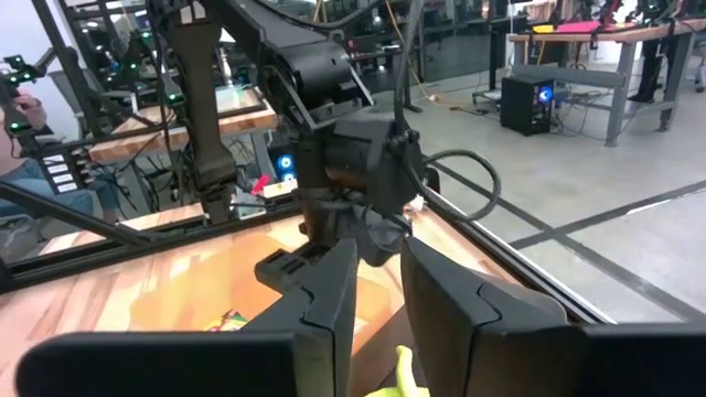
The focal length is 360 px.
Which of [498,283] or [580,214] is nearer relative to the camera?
[498,283]

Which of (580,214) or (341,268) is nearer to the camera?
(341,268)

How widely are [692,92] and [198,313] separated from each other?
4.821 metres

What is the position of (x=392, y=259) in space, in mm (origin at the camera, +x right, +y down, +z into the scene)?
(61, 94, 526)

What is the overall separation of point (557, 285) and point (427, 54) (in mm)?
4826

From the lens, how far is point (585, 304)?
15.33 inches

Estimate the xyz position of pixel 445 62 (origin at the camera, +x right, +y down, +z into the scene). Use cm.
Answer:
(127.9, -180.0, 485.2)

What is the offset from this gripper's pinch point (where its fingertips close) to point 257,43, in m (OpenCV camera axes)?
(-0.098, -0.162, 0.229)

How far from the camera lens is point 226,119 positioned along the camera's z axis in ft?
5.210

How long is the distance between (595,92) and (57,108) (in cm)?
430.6

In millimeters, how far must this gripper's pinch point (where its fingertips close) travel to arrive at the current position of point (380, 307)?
316

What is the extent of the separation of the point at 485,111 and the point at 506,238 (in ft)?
8.298

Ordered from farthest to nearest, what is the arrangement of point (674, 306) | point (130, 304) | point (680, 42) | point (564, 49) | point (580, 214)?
point (564, 49), point (680, 42), point (580, 214), point (674, 306), point (130, 304)

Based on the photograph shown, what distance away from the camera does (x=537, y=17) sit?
3464 mm

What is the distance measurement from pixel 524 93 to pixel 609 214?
154.5cm

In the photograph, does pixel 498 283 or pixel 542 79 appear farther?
pixel 542 79

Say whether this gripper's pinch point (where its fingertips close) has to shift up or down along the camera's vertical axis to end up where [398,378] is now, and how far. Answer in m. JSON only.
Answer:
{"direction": "down", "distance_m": 0.144}

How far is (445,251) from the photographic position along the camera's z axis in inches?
20.68

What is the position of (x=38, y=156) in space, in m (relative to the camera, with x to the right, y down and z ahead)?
(-1.279, -0.160, 1.455)

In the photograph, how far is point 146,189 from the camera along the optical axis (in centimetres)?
157.1

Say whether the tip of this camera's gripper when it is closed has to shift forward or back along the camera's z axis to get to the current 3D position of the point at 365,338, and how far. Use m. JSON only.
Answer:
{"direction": "forward", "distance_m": 0.225}

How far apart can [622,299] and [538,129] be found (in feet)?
6.996

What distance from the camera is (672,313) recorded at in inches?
52.63

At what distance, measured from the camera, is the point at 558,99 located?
310.5cm

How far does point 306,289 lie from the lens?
0.072m

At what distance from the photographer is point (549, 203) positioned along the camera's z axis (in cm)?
215.1

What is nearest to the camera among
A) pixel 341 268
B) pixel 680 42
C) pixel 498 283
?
pixel 341 268
